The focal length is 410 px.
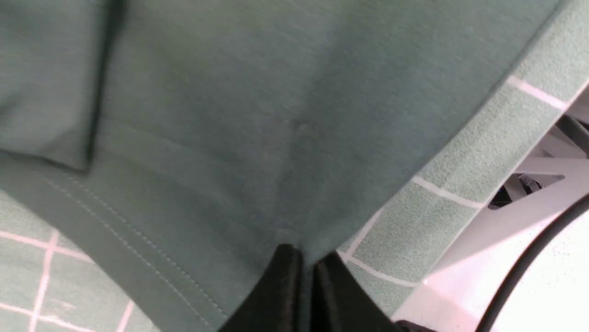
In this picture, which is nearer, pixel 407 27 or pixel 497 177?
pixel 407 27

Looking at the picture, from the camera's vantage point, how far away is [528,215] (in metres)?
0.247

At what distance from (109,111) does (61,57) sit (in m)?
0.025

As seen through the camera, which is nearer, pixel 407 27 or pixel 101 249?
pixel 407 27

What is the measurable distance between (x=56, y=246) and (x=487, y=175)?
191 mm

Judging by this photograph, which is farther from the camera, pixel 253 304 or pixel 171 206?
pixel 171 206

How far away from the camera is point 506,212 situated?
25.2 cm

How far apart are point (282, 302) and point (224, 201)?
90 mm

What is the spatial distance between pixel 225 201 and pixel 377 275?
0.082 metres

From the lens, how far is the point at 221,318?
169 mm

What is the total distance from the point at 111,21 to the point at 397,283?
0.165 meters

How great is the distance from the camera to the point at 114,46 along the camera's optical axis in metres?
0.156

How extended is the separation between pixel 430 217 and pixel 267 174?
0.074 m

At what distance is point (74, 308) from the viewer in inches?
8.23

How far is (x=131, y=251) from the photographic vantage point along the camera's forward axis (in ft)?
0.573

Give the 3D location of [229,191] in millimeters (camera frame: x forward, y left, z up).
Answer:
(167, 27, -8)

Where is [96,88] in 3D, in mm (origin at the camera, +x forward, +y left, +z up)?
(161, 77, 32)

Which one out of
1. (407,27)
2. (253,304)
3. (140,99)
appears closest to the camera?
(253,304)

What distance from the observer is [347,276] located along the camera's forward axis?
95 mm

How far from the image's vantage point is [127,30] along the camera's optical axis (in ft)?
0.501

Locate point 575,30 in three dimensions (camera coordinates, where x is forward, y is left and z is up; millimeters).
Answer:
(146, -98, 49)

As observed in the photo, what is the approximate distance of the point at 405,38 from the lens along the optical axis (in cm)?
14.0

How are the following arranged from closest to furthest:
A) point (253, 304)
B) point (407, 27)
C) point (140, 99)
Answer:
point (253, 304), point (407, 27), point (140, 99)
